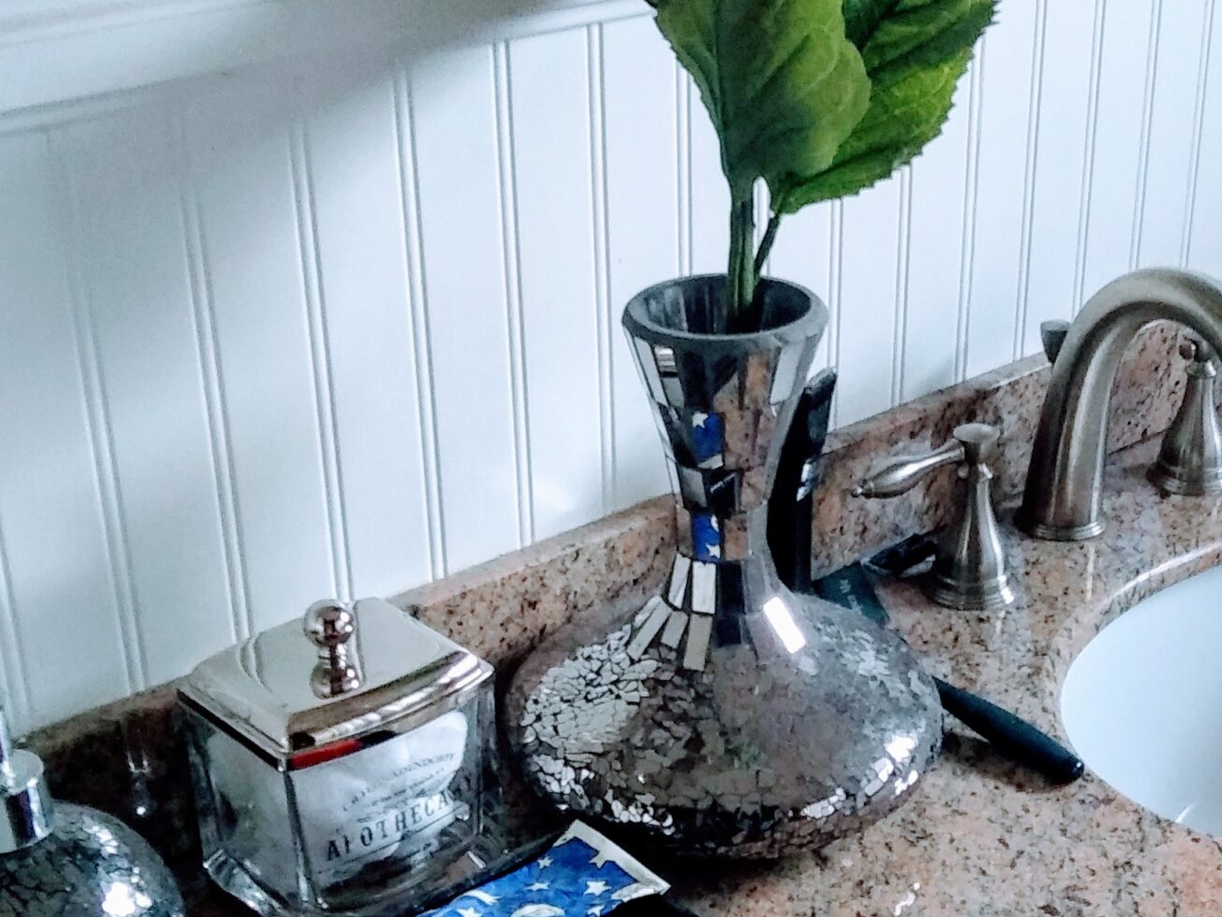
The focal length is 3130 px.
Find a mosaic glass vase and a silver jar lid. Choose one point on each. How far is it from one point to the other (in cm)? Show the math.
Mosaic glass vase: pixel (727, 630), depth ≈ 135.9 cm
Silver jar lid: pixel (332, 682), depth ≈ 126.3 cm
Difference across the image ≈ 15.9 cm
Depth difference = 135.9 - 126.3 = 9.6 cm
Distance = √(difference across the image² + depth difference²) = √(15.9² + 9.6²) = 18.6 cm
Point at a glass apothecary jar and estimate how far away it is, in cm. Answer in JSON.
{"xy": [342, 768], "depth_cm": 126.8}
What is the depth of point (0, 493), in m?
1.260
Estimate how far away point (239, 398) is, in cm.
132.4
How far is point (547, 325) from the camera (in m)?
1.429
